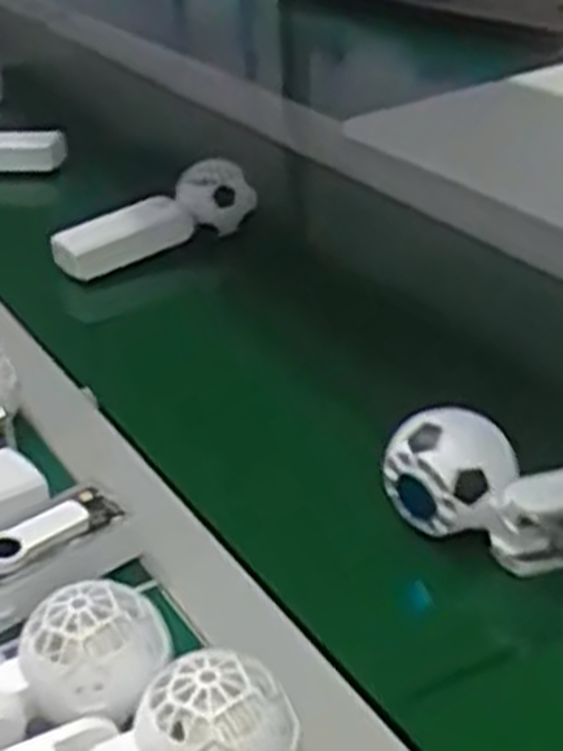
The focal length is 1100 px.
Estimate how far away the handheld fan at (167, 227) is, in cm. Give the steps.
Edges: (64, 273), (247, 180)
True span ≈ 16.3 cm
Apparent span = √((247 − 64)² + (273 − 180)²) = 205 px
Depth = focal length × true span / apparent span = 1100 × 16.3 / 205 = 87.5 cm
